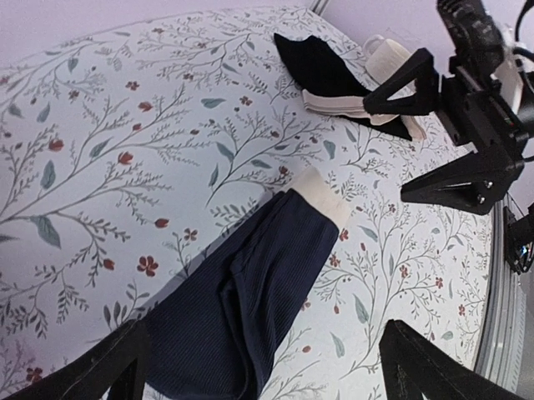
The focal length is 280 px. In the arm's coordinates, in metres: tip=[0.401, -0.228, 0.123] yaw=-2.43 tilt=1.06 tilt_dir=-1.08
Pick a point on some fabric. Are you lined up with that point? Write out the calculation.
Fabric: at (218, 331)
Spot straight below the gripper: (207, 347)
Gap right in the image ≈ 0.008 m
Gap up in the image ≈ 0.013 m
Image right, in the arm's axes = (cos(yaw), sin(yaw)) = (cos(-2.43), sin(-2.43)) = (-0.757, -0.653)
Image up, in the arm's axes = (-sin(yaw), cos(yaw)) = (0.653, -0.757)
Move = gap right * image right + gap up * image up = 0.008 * (-0.757, -0.653) + 0.013 * (0.653, -0.757) = (0.002, -0.015) m
New position = tip + move = (0.401, -0.228) + (0.002, -0.015) = (0.403, -0.243) m
Distance to move = sqrt(0.002^2 + (-0.015)^2) = 0.015 m
Lined up (within 0.02 m)? 0.015 < 0.02, so yes
